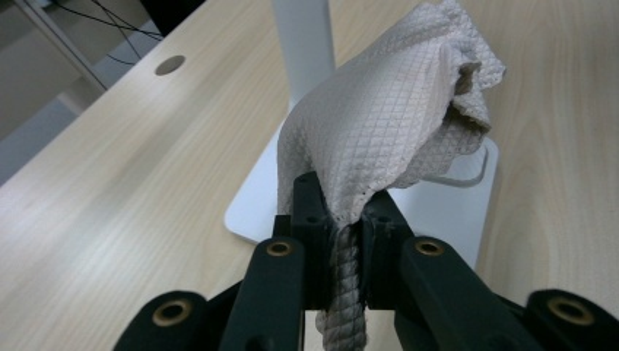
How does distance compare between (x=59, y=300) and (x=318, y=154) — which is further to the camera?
(x=59, y=300)

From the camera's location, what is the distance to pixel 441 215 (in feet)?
0.627

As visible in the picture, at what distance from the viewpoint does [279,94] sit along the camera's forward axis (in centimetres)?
34.5

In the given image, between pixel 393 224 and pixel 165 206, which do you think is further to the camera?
pixel 165 206

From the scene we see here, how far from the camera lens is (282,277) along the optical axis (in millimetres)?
61

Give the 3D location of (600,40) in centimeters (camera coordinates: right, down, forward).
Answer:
(24.3, -11.3, 26.3)

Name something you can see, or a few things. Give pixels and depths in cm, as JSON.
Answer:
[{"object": "quilted paper towel", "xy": [387, 125], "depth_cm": 9.3}]

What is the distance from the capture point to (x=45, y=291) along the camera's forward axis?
262mm

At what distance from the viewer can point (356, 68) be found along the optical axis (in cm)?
12.7

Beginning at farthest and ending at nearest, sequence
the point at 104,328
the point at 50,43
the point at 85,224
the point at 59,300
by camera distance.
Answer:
the point at 50,43
the point at 85,224
the point at 59,300
the point at 104,328

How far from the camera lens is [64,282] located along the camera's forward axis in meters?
0.262

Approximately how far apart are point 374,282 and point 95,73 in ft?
6.010

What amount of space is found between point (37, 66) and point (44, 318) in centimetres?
151.5

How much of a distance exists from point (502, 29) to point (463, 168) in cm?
19.7

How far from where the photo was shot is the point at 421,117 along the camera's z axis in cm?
9.3

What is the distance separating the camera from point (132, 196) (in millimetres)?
307

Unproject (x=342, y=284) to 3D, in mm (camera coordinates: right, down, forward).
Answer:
(9, 29, 84)

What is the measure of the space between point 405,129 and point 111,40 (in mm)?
1844
